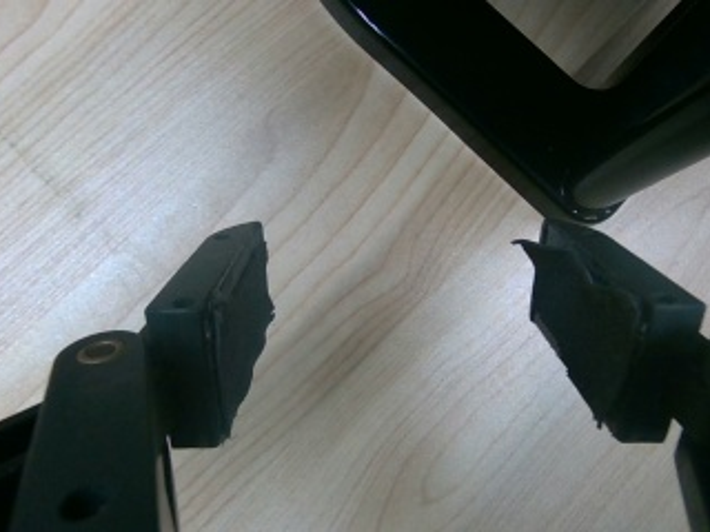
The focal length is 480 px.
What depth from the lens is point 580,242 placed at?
9.3 cm

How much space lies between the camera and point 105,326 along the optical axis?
161 millimetres

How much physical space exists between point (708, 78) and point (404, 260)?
0.097m

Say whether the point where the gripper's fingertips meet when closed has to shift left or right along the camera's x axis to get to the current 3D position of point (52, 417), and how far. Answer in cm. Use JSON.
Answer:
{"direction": "left", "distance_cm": 4.6}

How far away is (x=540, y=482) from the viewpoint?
15.7 centimetres

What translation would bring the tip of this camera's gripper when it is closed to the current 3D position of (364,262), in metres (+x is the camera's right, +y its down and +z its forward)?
(-0.004, 0.003, 0.059)

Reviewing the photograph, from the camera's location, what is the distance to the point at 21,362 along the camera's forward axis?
0.158 metres

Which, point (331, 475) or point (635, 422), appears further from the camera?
point (331, 475)

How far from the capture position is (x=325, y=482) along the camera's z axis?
156 millimetres

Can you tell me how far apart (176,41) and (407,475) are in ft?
0.564

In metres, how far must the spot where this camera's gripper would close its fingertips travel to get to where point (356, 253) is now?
0.059

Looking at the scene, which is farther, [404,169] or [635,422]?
[404,169]

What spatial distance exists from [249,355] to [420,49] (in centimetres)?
12.6

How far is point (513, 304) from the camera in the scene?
0.166 metres

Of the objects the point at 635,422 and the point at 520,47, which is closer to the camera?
the point at 635,422

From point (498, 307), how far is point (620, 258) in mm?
82

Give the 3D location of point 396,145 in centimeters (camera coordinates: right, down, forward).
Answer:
(1.5, -4.3, 17.2)

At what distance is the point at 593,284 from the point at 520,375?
0.088 meters

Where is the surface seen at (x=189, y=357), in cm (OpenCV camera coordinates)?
(-2.6, 1.4, 7.6)

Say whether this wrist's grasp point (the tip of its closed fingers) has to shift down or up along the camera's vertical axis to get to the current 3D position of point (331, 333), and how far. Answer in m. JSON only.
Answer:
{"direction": "down", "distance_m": 0.027}

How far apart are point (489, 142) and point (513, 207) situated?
2.5cm

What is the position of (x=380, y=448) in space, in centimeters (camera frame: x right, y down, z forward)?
(0.9, 6.0, 15.8)

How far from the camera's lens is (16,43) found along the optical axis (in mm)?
173

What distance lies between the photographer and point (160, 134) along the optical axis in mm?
171

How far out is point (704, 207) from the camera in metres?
0.173
